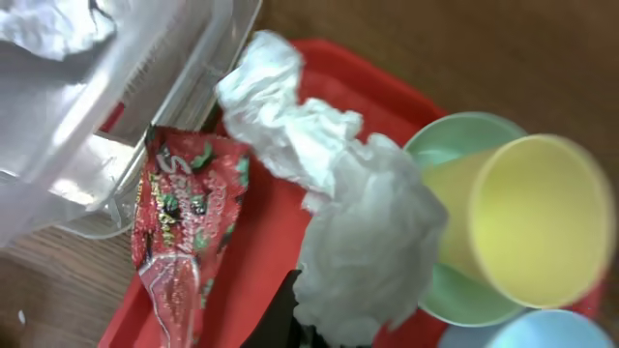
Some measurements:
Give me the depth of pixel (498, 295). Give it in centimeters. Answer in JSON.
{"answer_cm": 18.3}
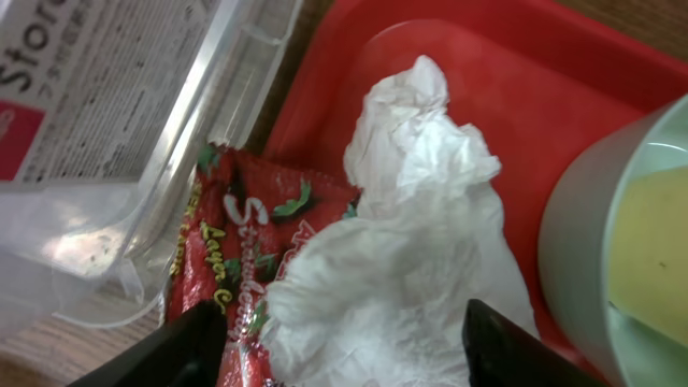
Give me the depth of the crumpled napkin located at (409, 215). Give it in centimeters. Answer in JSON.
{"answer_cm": 10.5}
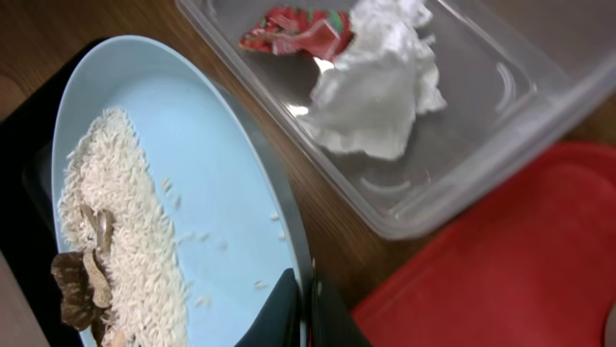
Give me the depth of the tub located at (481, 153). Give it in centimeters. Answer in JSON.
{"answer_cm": 23.9}
